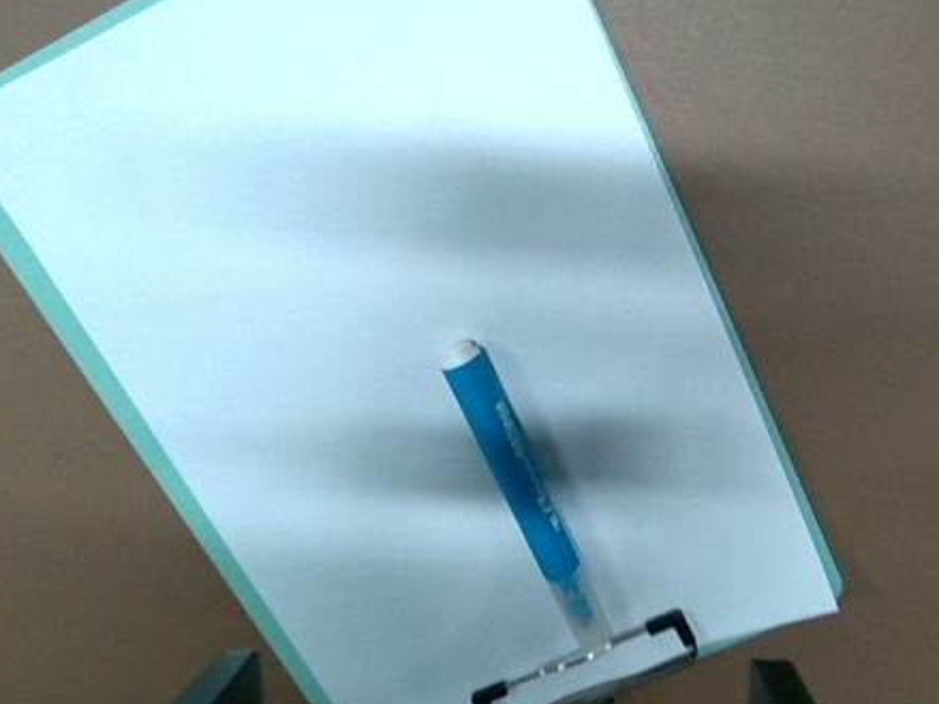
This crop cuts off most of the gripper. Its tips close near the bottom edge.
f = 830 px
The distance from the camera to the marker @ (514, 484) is 0.304 meters.
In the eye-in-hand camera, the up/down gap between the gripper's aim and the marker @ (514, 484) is 0.004 meters up.
